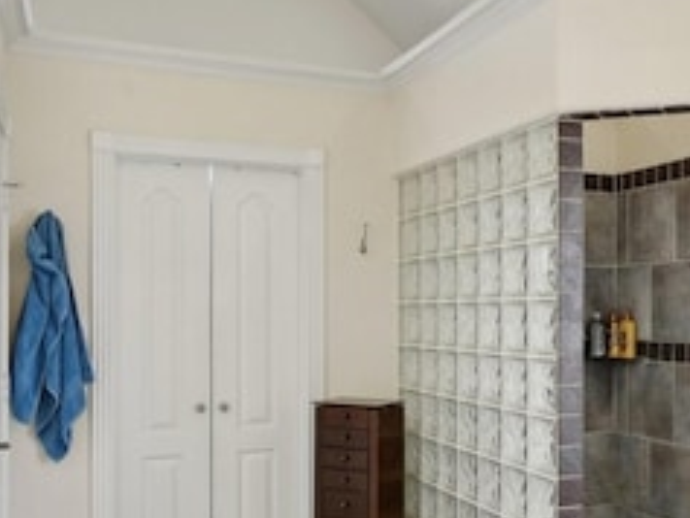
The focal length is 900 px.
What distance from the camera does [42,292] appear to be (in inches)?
154

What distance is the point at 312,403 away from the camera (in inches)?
171

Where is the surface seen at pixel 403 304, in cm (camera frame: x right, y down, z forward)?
(31, 23, 447)

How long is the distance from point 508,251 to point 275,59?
164cm

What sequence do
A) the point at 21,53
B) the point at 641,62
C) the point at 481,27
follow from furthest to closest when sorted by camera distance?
the point at 21,53, the point at 481,27, the point at 641,62

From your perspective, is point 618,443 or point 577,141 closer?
point 577,141

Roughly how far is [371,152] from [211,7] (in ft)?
3.23

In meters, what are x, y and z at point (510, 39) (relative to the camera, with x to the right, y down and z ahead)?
(0.62, -0.79, 3.30)

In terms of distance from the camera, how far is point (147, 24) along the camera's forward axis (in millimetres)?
4438

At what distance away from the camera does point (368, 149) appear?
454cm

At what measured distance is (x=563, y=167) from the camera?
9.81ft

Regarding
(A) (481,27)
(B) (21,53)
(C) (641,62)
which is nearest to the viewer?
(C) (641,62)

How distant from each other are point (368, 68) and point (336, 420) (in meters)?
1.81

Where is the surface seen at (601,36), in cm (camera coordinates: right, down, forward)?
(84, -72, 291)

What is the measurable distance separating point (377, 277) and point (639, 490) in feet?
5.75

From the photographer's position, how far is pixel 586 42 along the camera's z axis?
9.59 feet

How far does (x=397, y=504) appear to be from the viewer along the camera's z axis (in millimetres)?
3974

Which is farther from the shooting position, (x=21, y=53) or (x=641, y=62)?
(x=21, y=53)

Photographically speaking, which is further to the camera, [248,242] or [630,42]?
[248,242]

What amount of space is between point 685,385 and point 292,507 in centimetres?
200

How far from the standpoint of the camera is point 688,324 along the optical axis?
13.5ft

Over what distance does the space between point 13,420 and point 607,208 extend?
3016mm

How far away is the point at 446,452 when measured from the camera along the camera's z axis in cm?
382
